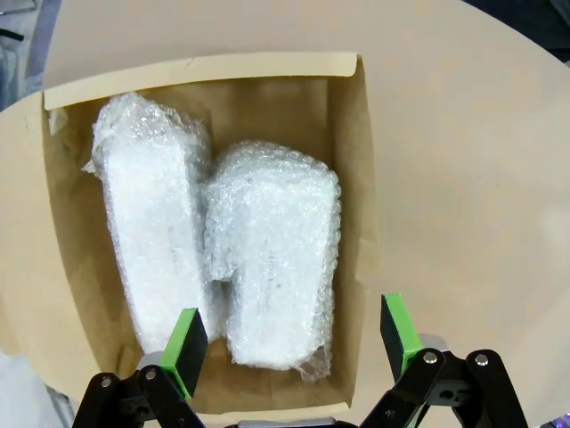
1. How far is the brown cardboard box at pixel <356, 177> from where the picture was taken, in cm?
18.8cm
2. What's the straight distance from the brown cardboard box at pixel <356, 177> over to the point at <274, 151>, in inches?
2.0in
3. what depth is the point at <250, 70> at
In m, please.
0.147m
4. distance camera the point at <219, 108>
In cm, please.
23.4cm
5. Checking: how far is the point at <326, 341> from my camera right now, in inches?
8.3in
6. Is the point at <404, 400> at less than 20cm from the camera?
yes
